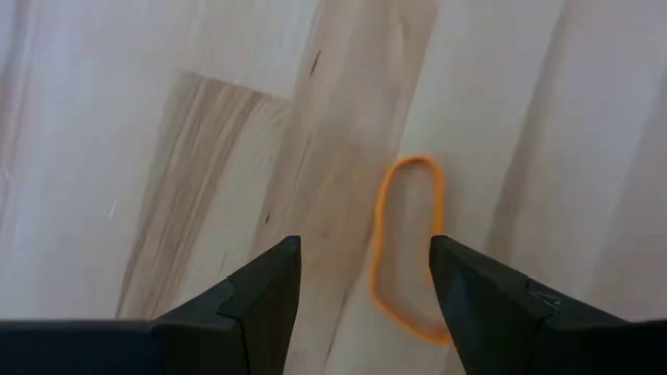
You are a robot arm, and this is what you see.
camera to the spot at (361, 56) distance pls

Estimated at 12.3 cm.

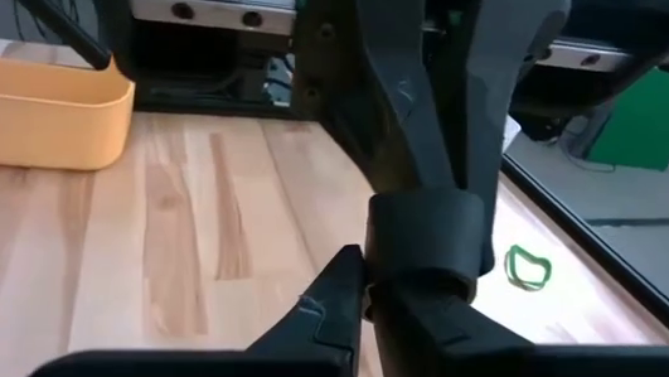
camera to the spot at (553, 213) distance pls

Estimated at 53.8 cm.

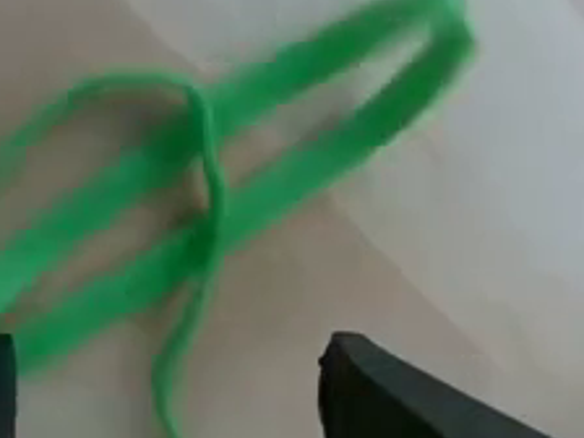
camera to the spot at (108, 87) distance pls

Estimated at 10.6 cm.

